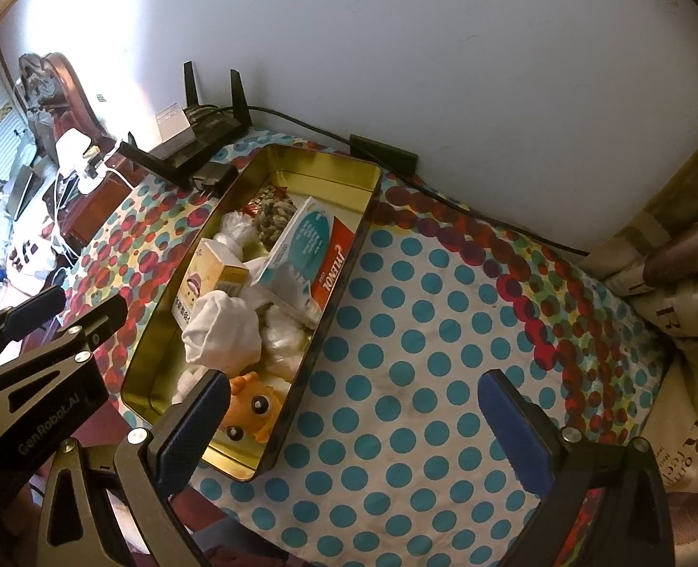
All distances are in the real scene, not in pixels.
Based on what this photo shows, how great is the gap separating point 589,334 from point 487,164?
0.24 meters

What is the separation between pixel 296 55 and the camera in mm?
293

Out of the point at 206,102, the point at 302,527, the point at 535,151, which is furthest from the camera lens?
the point at 206,102

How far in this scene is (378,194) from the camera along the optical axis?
0.31 metres

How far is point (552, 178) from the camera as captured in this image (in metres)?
0.26

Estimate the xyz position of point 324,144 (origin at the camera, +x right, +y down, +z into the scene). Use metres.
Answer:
(-0.037, -0.204, 0.399)

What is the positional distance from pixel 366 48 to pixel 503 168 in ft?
0.69

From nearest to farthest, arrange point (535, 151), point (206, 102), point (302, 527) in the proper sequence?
point (302, 527), point (535, 151), point (206, 102)

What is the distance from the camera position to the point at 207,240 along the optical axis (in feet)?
0.79

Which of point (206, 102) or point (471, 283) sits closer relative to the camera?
point (471, 283)

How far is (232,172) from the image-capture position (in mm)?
352

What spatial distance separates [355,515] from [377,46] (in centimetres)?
46.9

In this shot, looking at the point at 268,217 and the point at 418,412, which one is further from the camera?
the point at 268,217

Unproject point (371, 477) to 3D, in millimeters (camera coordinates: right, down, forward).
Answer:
(19, 172, 220)

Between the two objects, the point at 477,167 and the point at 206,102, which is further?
the point at 206,102

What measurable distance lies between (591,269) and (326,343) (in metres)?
0.35

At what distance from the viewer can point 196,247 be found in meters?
0.27

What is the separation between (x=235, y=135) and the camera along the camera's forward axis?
1.303 ft

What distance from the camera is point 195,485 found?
0.21 m

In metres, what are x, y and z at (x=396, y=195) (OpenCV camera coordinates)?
(0.059, -0.110, 0.353)

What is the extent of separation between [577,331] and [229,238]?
409 mm

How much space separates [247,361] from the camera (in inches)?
8.50

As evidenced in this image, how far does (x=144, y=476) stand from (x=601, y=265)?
44.9 cm
